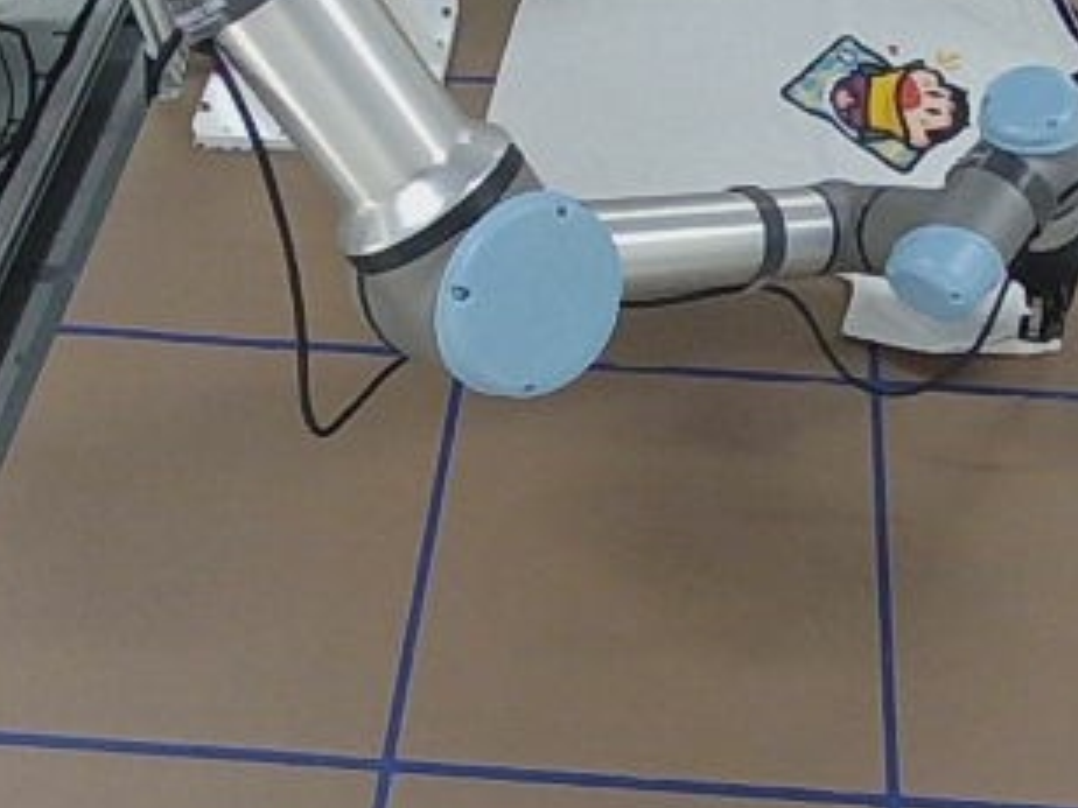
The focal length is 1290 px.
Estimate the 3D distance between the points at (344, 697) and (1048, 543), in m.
0.619
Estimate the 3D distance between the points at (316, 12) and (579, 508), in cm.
59.5
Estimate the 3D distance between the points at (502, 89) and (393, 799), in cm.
81.2
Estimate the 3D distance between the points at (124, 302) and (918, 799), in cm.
88.4
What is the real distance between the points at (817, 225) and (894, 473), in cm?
27.8
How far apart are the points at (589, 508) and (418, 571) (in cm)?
16.0
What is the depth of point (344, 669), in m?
1.070
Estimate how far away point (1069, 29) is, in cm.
153.2
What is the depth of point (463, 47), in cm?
151.7
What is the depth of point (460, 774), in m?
1.020
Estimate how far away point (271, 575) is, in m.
1.118
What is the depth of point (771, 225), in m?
0.993
